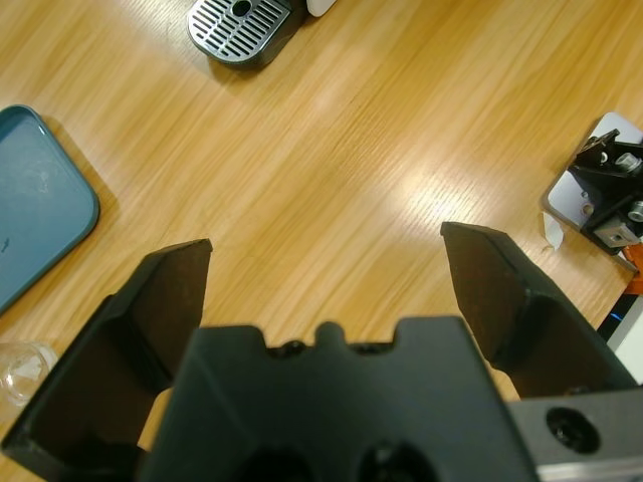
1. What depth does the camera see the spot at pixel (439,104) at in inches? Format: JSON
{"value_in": 11.2}
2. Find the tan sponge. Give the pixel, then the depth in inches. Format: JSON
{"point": null, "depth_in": null}
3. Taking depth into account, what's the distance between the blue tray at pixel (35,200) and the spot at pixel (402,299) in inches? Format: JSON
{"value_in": 14.9}
